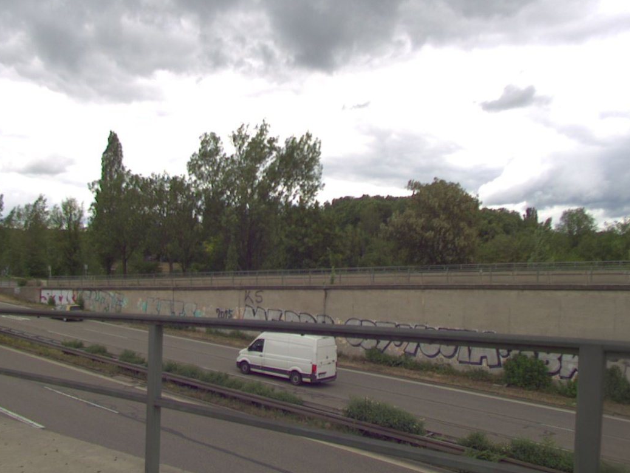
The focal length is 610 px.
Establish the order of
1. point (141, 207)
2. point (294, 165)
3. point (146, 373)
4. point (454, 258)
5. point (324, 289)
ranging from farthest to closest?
point (294, 165) → point (141, 207) → point (454, 258) → point (324, 289) → point (146, 373)

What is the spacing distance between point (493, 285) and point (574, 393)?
6.64m

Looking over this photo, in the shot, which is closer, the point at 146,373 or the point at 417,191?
the point at 146,373

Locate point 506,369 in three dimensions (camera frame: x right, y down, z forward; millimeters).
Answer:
(10224, 7018, 33620)

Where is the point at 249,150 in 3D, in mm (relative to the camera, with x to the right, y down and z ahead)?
(-6939, -8701, 63155)

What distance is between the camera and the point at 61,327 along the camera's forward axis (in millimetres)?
49520

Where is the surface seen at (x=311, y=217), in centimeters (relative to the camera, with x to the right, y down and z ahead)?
(-41, -162, 5449)

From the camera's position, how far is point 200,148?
64944mm

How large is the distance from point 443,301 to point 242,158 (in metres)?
34.5

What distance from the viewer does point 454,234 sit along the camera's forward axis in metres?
46.3

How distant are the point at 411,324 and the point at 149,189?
1427 inches

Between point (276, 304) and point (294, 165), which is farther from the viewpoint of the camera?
point (294, 165)

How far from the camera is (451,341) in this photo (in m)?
35.7

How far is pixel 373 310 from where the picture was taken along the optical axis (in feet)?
127

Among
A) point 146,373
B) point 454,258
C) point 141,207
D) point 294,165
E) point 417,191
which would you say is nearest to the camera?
point 146,373

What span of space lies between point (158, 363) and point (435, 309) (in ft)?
54.2

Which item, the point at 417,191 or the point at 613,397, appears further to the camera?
the point at 417,191

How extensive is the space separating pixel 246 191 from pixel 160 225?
9949mm

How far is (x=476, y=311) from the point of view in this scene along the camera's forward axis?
35.0m

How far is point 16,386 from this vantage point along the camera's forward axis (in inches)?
1082

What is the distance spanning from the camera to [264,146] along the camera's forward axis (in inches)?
2518

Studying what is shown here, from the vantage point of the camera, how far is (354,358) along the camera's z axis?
29.8 metres

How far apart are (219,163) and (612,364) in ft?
152
